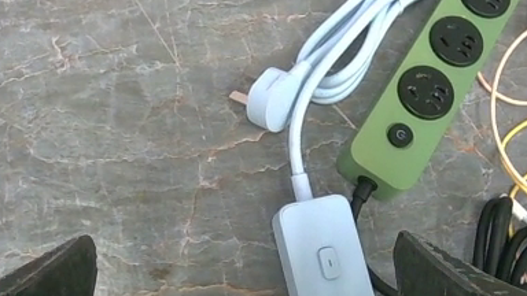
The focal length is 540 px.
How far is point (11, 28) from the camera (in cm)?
32.7
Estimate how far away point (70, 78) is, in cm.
32.8
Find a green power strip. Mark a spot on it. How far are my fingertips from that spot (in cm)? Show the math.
Where the fingertips would meet: at (244, 249), depth ~ 14.9 cm
Green power strip: at (394, 145), depth ~ 32.6 cm
Ahead = object depth - fingertip depth = 32.6 - 14.9 = 17.7 cm
Right of the fingertips ~ 8.9 cm
Down from the fingertips ~ -4.1 cm
Total distance = sqrt(ahead**2 + right**2 + down**2) = sqrt(17.7**2 + 8.9**2 + (-4.1)**2) = 20.2 cm
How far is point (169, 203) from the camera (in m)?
0.324
